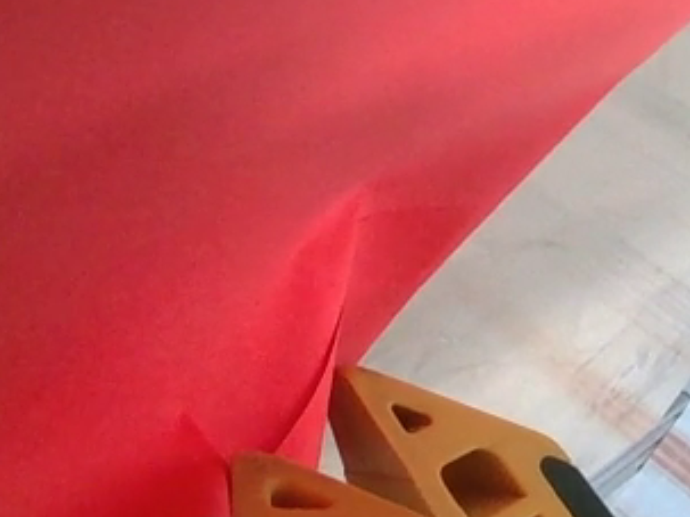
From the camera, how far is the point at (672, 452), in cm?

73.4 cm

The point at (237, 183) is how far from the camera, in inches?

4.5 in

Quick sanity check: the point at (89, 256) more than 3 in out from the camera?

yes

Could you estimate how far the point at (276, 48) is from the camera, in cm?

10.6 cm

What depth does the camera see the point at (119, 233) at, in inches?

4.0 in

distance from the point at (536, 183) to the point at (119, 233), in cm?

14.2 cm

